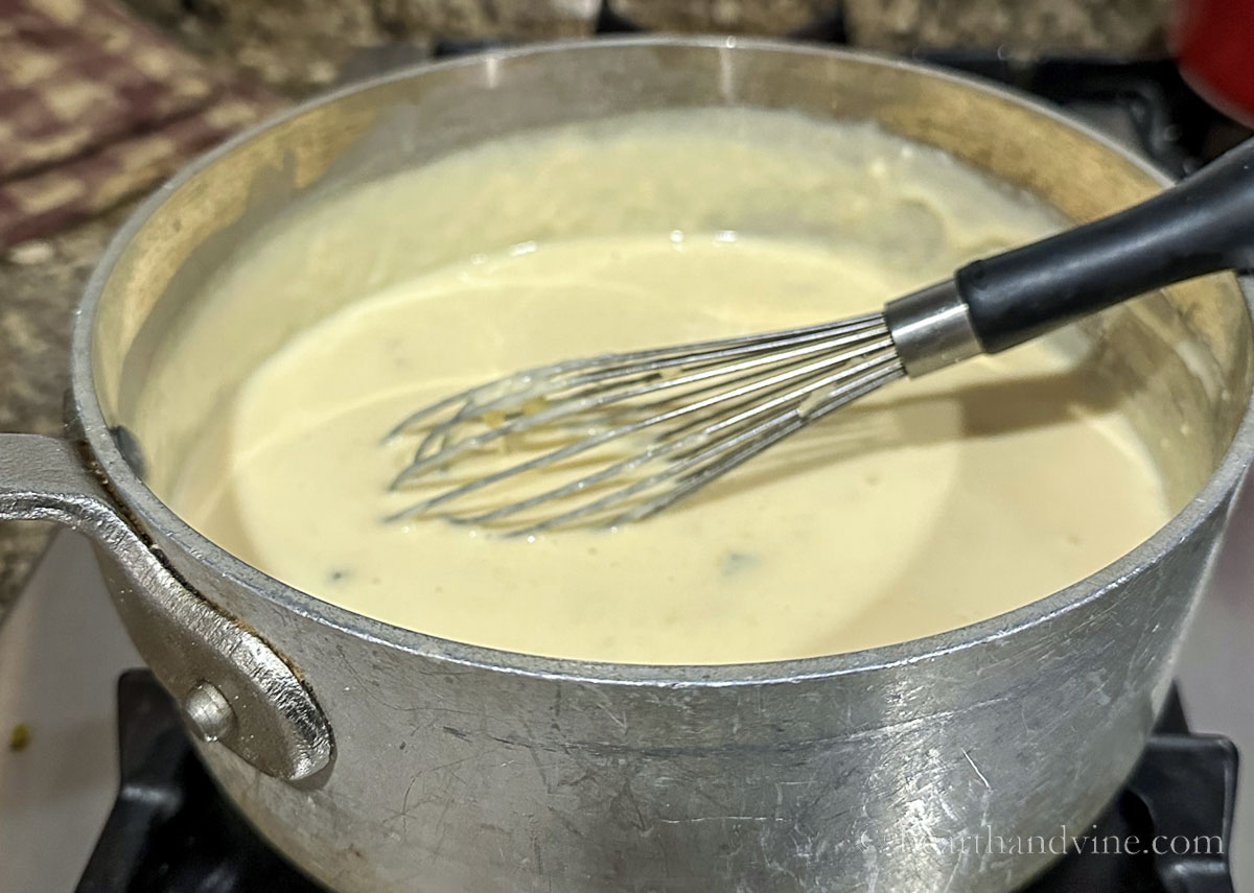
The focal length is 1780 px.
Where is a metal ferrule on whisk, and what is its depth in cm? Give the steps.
Location: (932, 329)
Edge pixels: (884, 306), (983, 351)
Span in the image = √((983 − 884)² + (351 − 306)²) = 109 px
Physical span ≈ 1.9 cm
Distance = focal length × physical span / span in the image = 1780 × 1.9 / 109 = 31.0 cm
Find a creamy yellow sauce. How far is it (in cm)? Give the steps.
Location: (752, 533)
Edge pixels: (211, 420), (1129, 428)
Span in the image = √((1129 − 211)² + (428 − 420)²) = 918 px
Physical span ≈ 18.8 cm
Distance = focal length × physical span / span in the image = 1780 × 18.8 / 918 = 36.5 cm
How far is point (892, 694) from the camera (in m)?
0.236
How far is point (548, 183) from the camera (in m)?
0.415
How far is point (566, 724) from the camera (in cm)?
23.7
